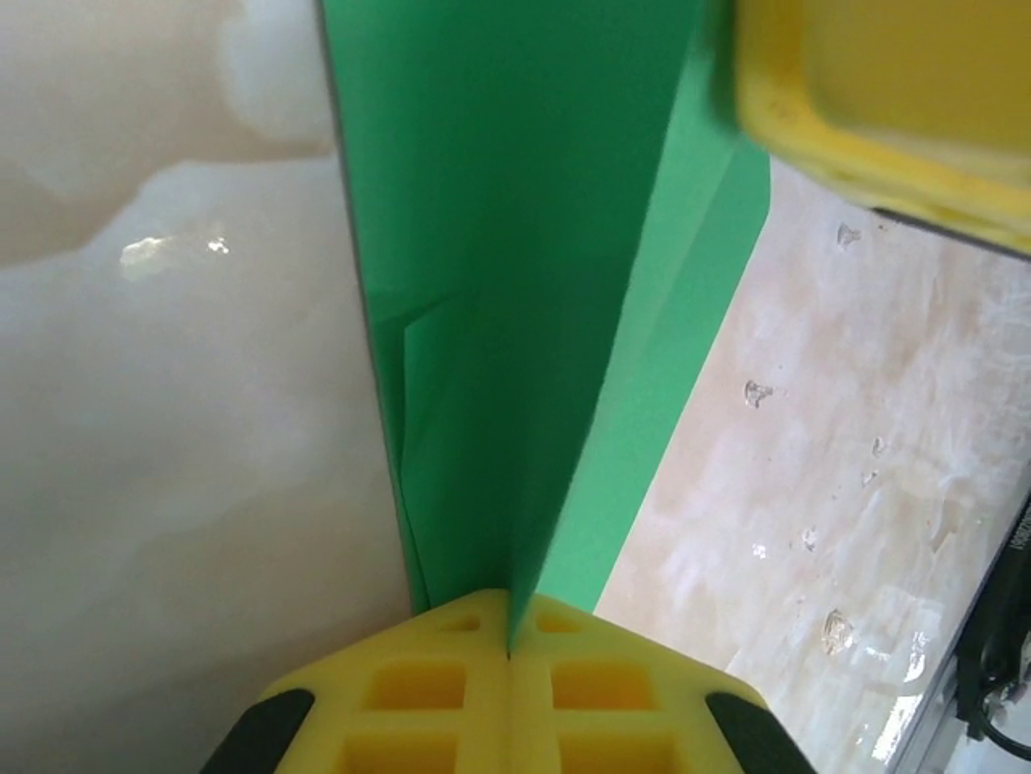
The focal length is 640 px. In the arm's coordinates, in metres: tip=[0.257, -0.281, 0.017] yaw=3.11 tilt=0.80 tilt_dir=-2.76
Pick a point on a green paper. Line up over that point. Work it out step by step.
Green paper: pixel (592, 95)
Spot straight below the gripper: (493, 614)
Error right in the picture ~ -0.009 m (measured in the arm's xy plane; from this camera angle, the point appears right of the landing spot)
Error up in the picture ~ 0.067 m
Picture right, in the arm's axes = (cos(yaw), sin(yaw)) = (cos(3.11), sin(3.11)) = (-1.000, 0.032)
Picture up, in the arm's axes = (-sin(yaw), cos(yaw)) = (-0.032, -1.000)
Move = error right * picture right + error up * picture up = -0.009 * (-1.000, 0.032) + 0.067 * (-0.032, -1.000) = (0.007, -0.067) m
Target = tip + move = (0.257, -0.281) + (0.007, -0.067) = (0.264, -0.348) m
Distance to move = sqrt(0.007**2 + (-0.067)**2) = 0.067 m
Lined up to begin with (within 0.02 m)? 0.067 >= 0.02, so no
